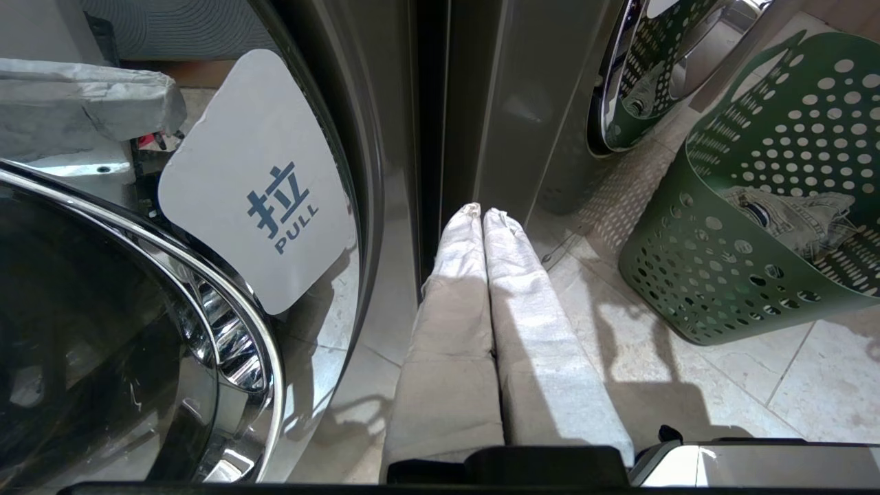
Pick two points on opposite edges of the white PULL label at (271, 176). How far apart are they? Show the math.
Real size ≈ 5.3 cm
Edge pixels: (207, 245), (319, 125)
Size in pixels = √((319 − 207)² + (245 − 125)²) = 164 px
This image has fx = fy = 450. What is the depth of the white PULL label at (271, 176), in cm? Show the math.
Depth = focal length × real size ÷ size in pixels = 450 × 5.3 ÷ 164 = 14.5 cm
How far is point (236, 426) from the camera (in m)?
0.241
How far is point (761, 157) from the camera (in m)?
0.773
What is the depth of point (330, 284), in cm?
20.9
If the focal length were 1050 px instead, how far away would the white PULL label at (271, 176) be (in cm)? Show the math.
Depth = focal length × real size ÷ size in pixels = 1050 × 5.3 ÷ 164 = 33.9 cm
